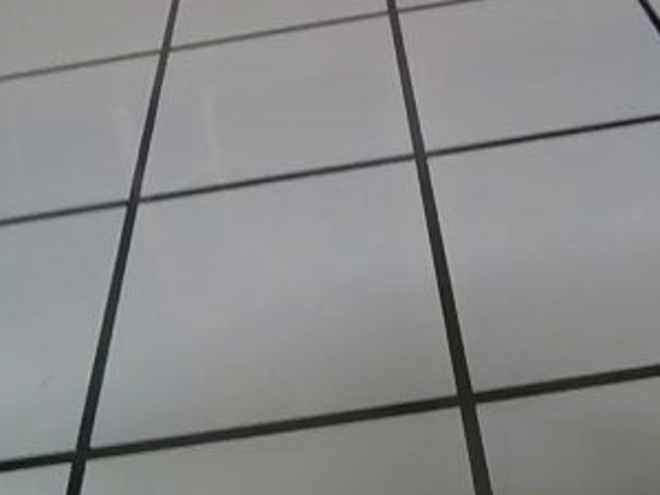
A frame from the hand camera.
(1) depth of point (617, 185)
Answer in centimetres. Leave out the unit.
Solution: 26.6
(2) Is point (535, 298) farther from the camera than point (487, 465)? (Y/N)
Solution: Y.
(3) Tell me how far into the scene point (370, 89) sits, measured from the camera. Answer in centimetres. Leave out the unit.
Solution: 32.7
(4) Tell me the distance from the viewpoint to point (232, 95). Answer in centimetres. Leave out the unit.
Solution: 34.0
(5) From this vantage point, how far off is point (533, 326)? Answer in centimetres. Leave out the unit.
Solution: 23.3
(6) Estimate how far point (487, 465) lies from point (535, 298) in the physical scene. Answer in centimetres. Leave out the unit.
Solution: 5.3
